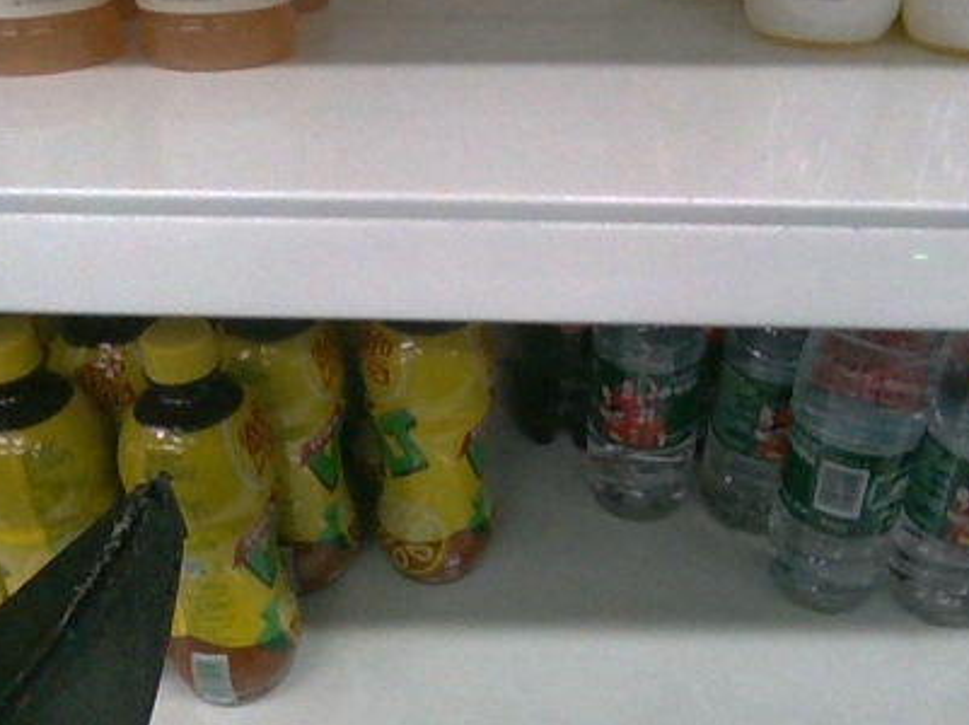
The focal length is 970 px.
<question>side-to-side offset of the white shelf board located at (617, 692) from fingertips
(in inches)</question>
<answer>right: 2.4 inches</answer>
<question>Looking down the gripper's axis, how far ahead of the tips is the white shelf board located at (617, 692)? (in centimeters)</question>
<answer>24.8 centimeters</answer>
